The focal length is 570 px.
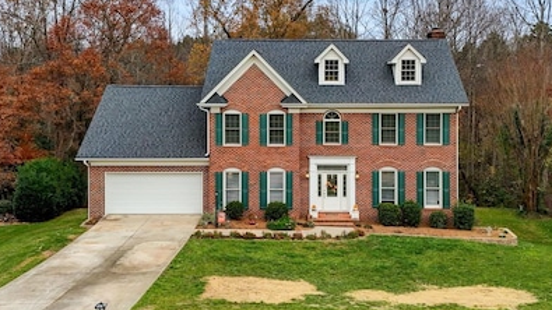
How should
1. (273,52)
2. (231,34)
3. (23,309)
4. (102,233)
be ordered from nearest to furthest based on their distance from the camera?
(23,309), (102,233), (273,52), (231,34)

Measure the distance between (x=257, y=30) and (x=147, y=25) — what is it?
7.66 m

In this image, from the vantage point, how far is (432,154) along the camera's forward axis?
80.7ft

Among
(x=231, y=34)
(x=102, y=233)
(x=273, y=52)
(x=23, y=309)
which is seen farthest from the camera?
(x=231, y=34)

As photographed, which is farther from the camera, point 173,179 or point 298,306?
point 173,179

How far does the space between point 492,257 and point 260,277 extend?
827 centimetres

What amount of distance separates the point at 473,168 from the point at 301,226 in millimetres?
16961

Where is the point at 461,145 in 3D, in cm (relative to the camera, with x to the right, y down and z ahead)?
(1163, -57, 3574)

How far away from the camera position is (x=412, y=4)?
3949cm

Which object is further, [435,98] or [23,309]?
[435,98]

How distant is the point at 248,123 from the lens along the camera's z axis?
2421 cm

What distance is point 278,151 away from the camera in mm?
24234

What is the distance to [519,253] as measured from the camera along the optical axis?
19991 millimetres

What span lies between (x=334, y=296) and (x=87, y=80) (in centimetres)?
2531

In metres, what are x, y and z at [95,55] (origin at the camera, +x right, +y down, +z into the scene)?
(-10.66, -5.91, 33.97)

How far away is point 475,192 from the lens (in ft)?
114

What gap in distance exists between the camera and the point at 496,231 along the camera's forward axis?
933 inches

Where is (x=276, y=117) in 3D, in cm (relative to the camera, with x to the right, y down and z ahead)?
(1, -157, 2424)

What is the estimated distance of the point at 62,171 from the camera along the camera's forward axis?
29.8 meters

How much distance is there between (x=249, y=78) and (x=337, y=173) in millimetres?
5596

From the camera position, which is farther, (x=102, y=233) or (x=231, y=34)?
(x=231, y=34)

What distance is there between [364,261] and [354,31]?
26.7 metres

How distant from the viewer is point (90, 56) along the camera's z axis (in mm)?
33662
